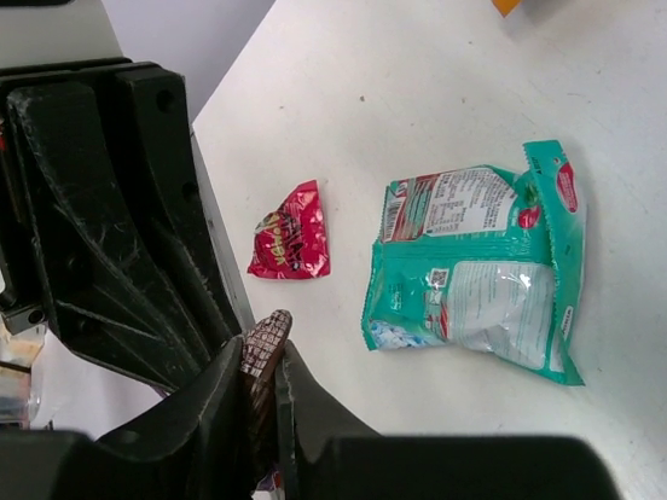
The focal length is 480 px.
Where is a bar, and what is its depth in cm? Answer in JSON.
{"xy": [265, 346], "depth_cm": 13.0}
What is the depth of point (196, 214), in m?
0.175
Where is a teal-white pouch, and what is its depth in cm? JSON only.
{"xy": [480, 260], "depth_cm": 27.6}
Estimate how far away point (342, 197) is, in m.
0.419
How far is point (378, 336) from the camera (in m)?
0.342
